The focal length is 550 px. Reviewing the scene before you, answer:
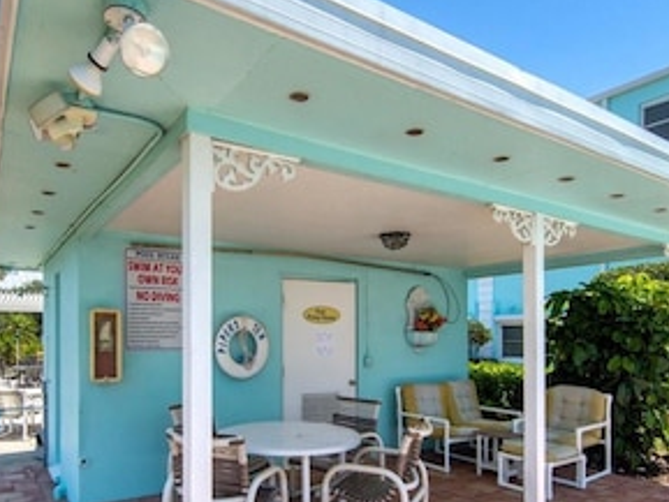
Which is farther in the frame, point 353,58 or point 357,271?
point 357,271

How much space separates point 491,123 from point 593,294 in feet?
15.1

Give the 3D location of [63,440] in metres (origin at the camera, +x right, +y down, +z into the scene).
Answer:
(-2.66, 1.85, 4.91)

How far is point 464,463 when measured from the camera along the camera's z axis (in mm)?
6370

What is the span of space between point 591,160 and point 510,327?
42.0 feet

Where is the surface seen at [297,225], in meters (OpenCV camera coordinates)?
(-0.36, -0.20, 4.72)

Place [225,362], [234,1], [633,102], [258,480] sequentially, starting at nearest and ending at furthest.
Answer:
[234,1], [258,480], [225,362], [633,102]

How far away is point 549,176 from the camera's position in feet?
12.2

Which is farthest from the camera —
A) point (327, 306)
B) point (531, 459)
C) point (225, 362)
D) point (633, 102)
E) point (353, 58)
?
point (633, 102)

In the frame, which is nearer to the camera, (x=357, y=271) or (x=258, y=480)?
(x=258, y=480)

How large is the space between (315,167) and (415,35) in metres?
0.87

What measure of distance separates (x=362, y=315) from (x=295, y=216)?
8.34ft

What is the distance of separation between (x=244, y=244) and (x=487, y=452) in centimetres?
370

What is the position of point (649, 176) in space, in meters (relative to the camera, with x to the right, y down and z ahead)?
(1.92, -0.44, 3.74)

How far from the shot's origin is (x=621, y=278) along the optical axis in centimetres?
669

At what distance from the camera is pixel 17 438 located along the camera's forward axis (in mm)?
7444

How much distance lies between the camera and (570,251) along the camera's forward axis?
661cm

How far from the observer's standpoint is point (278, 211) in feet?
13.8

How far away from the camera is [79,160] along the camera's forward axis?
2.91 m

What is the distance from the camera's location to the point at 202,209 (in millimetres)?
2371

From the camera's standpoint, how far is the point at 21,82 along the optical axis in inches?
78.7

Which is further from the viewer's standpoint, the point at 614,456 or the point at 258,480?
the point at 614,456

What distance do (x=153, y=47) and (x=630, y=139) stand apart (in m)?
3.07
